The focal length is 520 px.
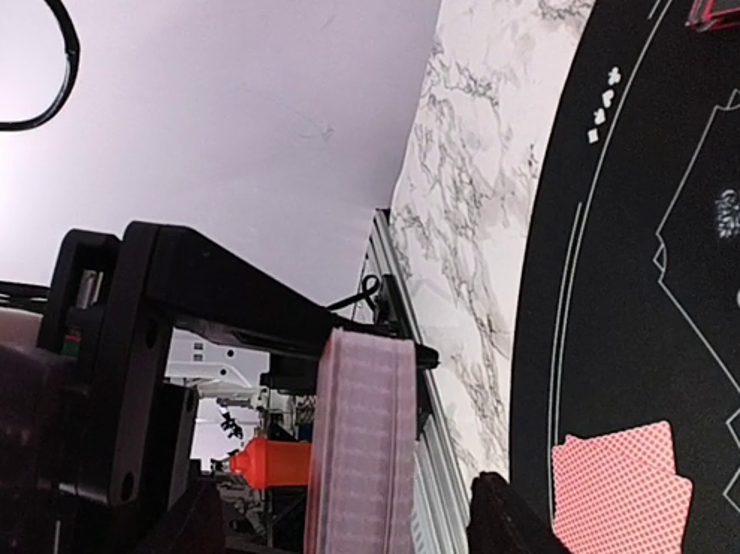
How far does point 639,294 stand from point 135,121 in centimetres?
57.5

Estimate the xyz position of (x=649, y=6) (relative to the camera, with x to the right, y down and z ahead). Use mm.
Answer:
(129, -119, 187)

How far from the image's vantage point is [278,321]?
0.414 ft

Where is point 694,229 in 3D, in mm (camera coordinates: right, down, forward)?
(125, -16, 172)

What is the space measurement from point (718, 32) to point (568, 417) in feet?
0.627

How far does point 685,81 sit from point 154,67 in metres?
0.534

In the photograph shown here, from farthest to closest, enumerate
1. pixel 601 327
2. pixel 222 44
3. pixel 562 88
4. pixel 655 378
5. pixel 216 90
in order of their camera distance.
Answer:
pixel 216 90 > pixel 222 44 > pixel 562 88 > pixel 601 327 > pixel 655 378

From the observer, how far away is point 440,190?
456 millimetres

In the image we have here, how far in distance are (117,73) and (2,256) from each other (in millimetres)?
409

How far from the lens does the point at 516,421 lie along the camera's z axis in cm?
29.5

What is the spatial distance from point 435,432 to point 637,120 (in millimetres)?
307

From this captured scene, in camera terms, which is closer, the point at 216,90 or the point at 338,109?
the point at 216,90

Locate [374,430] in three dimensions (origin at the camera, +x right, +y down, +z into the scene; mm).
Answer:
(1, 27, 88)

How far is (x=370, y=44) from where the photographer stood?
52.8 cm

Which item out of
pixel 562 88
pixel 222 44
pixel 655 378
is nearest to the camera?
pixel 655 378

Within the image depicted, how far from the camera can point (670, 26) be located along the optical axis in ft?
0.576

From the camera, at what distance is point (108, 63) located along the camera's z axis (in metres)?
0.504

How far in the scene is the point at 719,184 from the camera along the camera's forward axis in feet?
0.519

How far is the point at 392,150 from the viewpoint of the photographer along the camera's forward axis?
24.93 inches

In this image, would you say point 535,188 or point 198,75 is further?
point 198,75

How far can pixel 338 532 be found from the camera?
3.25 inches

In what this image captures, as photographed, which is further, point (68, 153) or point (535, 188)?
point (68, 153)

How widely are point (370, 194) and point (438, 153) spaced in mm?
230
